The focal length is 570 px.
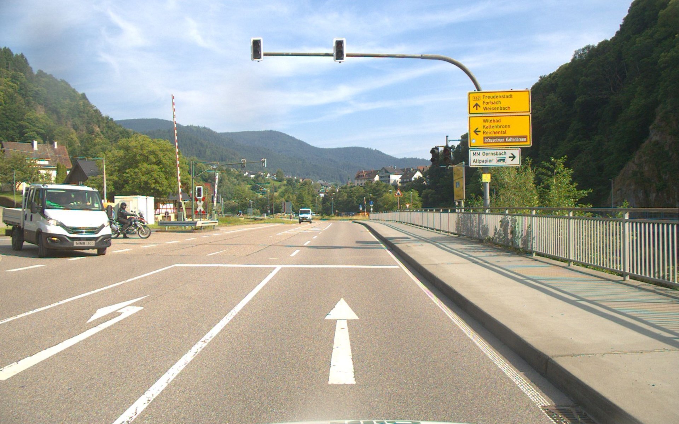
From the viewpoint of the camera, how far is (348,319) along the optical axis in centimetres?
805

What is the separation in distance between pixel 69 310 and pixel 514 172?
1731 centimetres

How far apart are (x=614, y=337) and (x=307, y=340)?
11.1 ft

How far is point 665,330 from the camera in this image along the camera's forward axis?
620cm

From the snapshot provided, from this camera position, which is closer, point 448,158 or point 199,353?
point 199,353

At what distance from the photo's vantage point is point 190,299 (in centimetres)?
980

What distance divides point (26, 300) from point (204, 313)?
3.47 meters

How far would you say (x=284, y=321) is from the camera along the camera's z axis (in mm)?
7988

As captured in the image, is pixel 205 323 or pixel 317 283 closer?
pixel 205 323

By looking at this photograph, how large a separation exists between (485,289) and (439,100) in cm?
1184

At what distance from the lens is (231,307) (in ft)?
29.5

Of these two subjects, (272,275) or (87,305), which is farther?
(272,275)

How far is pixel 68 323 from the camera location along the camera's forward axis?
25.5 ft

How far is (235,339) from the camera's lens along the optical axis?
682cm

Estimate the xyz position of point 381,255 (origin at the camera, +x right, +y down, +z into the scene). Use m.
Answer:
(1.22, 1.48, 18.94)

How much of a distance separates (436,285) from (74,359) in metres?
7.33

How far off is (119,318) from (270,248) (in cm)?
1464

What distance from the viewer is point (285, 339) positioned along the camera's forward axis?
6865 mm

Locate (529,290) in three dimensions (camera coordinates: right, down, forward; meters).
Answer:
(2.99, 1.27, 9.25)

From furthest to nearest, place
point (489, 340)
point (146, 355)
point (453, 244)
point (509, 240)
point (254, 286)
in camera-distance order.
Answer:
point (453, 244), point (509, 240), point (254, 286), point (489, 340), point (146, 355)

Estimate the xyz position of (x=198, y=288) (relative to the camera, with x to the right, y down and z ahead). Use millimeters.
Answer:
(-2867, 1487, 11152)

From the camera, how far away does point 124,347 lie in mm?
6367

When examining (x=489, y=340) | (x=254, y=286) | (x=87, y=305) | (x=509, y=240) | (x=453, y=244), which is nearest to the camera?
(x=489, y=340)
